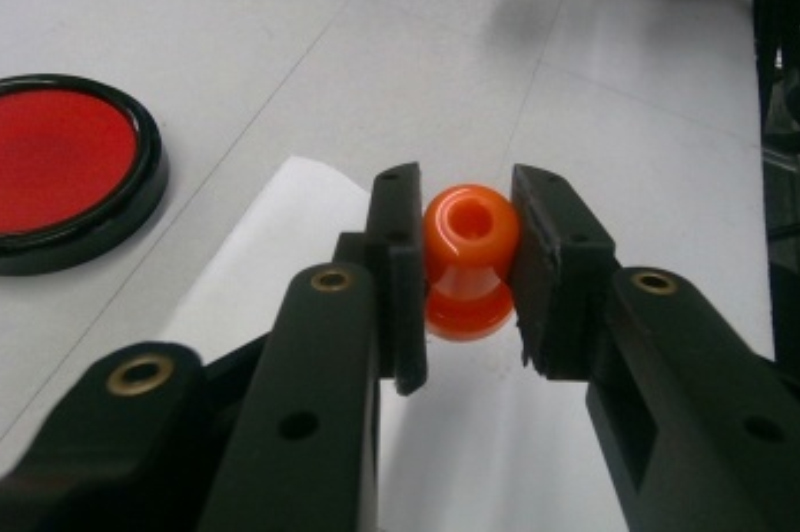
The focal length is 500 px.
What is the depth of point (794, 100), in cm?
70.3
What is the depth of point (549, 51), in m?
0.235
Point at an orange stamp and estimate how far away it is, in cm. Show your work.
Location: (469, 261)
Edge pixels: (472, 185), (472, 339)
Apparent size = 339 - 185 = 154 px
Actual size ≈ 3.2 cm
Depth = focal length × actual size / apparent size = 500 × 3.2 / 154 = 10.4 cm
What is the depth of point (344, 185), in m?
0.176
